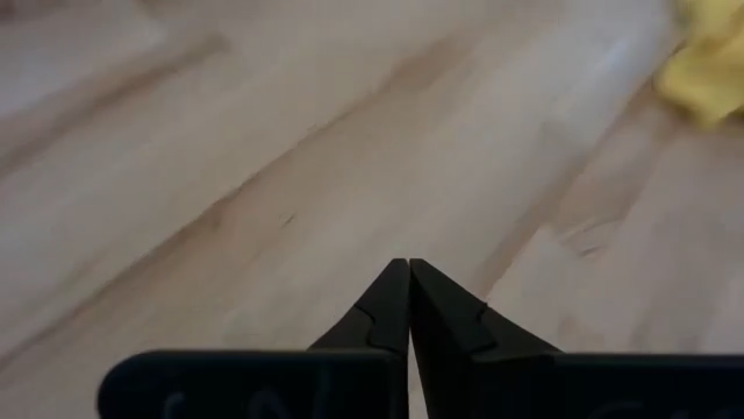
Operator: how far is the yellow cloth at (701, 76) off the gripper centerline, left or right?
Robot: Right: 26.7 centimeters
Operator: camera view, up or down, to get the fingers pointed at the yellow cloth at (701, 76)
Robot: Up
Operator: find the forward offset of the yellow cloth at (701, 76) from the fingertips along the tool axis
Robot: Approximately 24.2 centimeters
